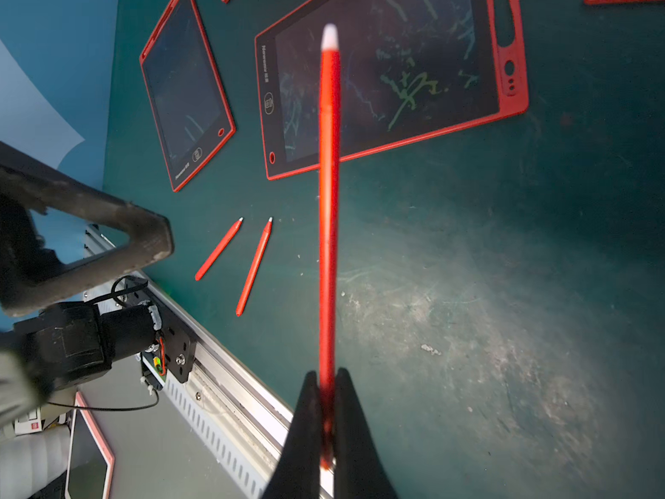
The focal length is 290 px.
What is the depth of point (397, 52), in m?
0.221
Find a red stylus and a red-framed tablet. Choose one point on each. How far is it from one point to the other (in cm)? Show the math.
Red stylus: pixel (333, 166), depth ≈ 7.3 cm
Red-framed tablet: pixel (432, 48), depth ≈ 20.7 cm
Gap in the image plane ≈ 13.3 cm
Depth gap = 20.7 − 7.3 = 13.4 cm
Total distance = √(gap in the image plane² + depth gap²) = √(13.3² + 13.4²) = 18.9 cm
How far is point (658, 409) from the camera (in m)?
0.149
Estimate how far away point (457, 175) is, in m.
0.200
